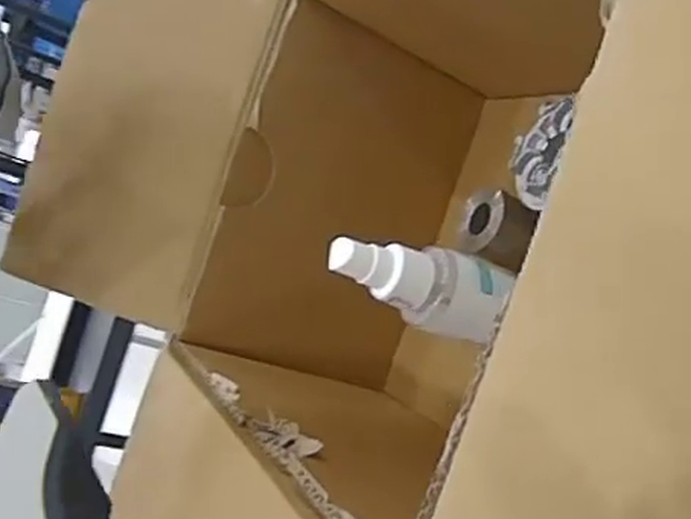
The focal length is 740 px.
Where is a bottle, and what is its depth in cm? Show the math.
Pixel: (419, 274)
Opposite edges: (406, 321), (427, 248)
Size in the image = √((427 - 406)² + (321 - 248)²) = 76 px
Actual size ≈ 3.4 cm
Distance from the camera = focal length × actual size / size in the image = 740 × 3.4 / 76 = 33.1 cm
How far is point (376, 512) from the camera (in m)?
0.260
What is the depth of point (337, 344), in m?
0.493
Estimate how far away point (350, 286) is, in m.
0.490
